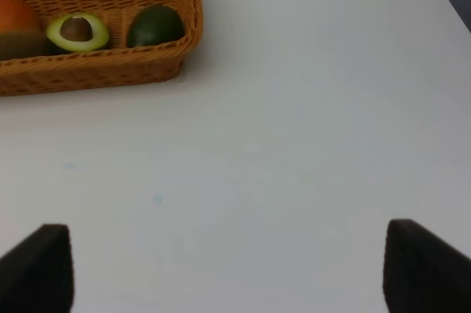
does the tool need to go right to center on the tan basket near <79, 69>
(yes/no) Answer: no
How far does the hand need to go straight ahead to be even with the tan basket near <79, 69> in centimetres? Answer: Estimated 36.2 centimetres.
